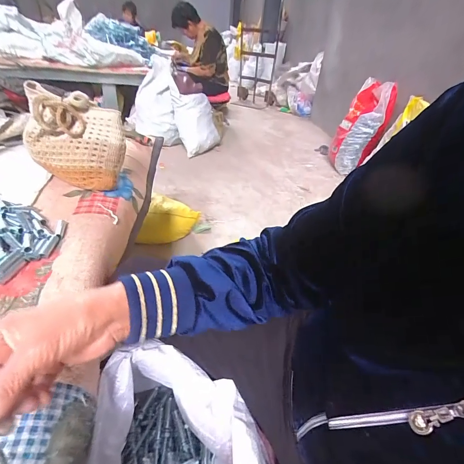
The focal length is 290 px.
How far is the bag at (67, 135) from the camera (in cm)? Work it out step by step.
Edge pixels: (79, 91), (80, 188)
Actual span ~ 20.0 cm
Span in pixels = sqrt((80 - 79)**2 + (188 - 91)**2) = 97 px
Distance = focal length * actual span / span in pixels = 290 * 20.0 / 97 = 59.8 cm
